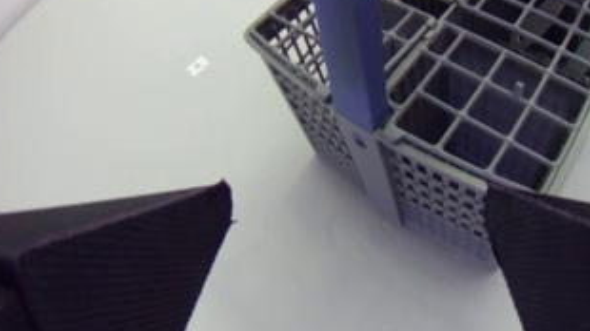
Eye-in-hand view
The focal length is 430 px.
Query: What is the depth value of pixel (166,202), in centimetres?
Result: roughly 8.2 centimetres
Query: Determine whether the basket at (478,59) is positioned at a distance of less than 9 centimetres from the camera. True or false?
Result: false
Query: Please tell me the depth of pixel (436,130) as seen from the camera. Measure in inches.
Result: roughly 6.2 inches
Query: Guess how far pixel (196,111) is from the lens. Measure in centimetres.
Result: roughly 34.2 centimetres
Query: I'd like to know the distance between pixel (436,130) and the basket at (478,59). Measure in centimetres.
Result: roughly 3.4 centimetres
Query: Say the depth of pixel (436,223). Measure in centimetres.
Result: roughly 20.6 centimetres
